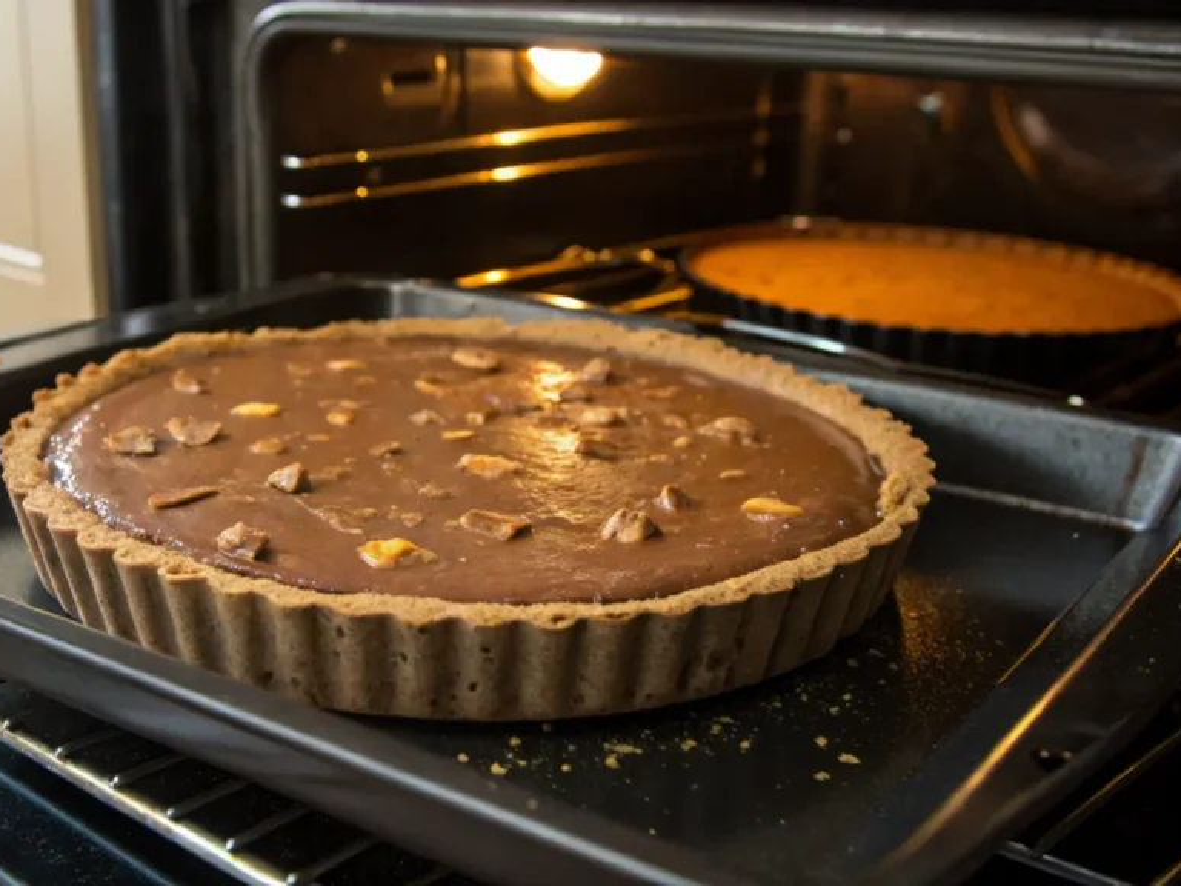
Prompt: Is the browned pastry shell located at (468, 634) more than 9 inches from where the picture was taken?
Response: yes

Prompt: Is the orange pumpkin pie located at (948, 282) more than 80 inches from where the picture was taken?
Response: no

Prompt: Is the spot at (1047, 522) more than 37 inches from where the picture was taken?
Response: no

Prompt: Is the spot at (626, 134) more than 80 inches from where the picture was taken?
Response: no

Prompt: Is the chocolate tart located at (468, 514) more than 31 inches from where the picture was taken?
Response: no

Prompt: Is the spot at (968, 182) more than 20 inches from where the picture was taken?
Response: yes

